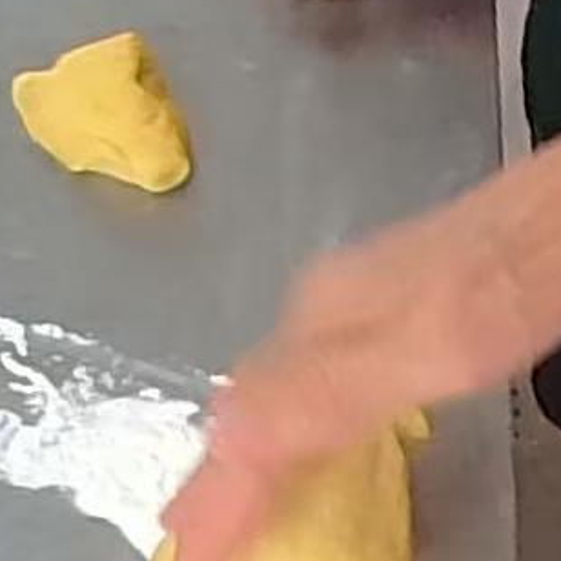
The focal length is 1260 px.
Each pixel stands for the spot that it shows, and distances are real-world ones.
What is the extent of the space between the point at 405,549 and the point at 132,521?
0.107 meters

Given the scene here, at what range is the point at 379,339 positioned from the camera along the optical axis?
0.287 metres

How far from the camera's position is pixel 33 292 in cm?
46.0

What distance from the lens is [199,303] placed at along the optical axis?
0.462 m

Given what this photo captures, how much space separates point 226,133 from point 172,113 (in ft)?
0.094

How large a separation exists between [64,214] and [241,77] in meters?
0.088

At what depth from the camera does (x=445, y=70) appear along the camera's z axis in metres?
0.507

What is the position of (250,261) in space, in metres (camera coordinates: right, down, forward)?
(-0.011, -0.007, 0.468)

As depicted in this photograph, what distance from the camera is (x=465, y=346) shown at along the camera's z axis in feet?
0.932

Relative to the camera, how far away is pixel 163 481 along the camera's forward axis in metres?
0.434

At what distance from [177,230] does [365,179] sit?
7.5 cm

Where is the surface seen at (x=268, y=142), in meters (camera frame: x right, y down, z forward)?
(-0.005, -0.052, 0.486)

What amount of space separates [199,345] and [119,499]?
0.208 feet

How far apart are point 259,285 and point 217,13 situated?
4.80 inches

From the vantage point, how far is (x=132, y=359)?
453 millimetres

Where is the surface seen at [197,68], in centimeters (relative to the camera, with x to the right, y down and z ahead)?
(-3.2, -8.2, 49.4)

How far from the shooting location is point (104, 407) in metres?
0.445

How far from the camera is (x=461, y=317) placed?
11.26 inches
